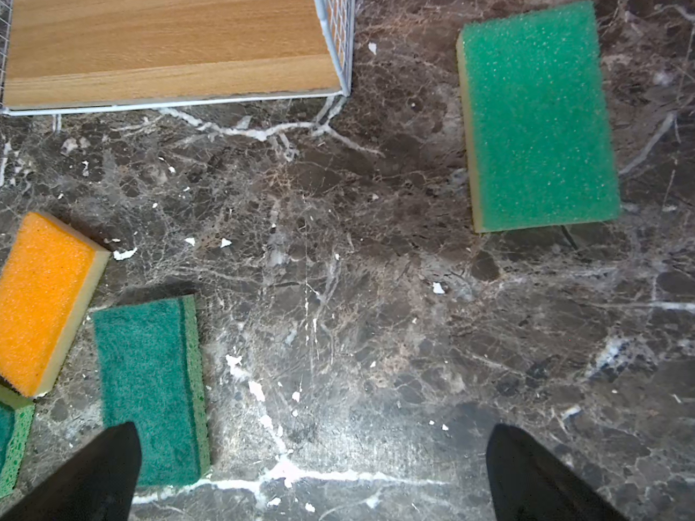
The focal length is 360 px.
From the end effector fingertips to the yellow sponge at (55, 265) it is 27 cm.
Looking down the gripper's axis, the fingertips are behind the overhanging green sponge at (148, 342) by 13 cm.
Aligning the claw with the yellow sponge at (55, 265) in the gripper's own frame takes 20 cm to the left and 5 cm down.
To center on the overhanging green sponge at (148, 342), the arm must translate left.
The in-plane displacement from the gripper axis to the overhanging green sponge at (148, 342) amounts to 11 cm to the left and 9 cm down.
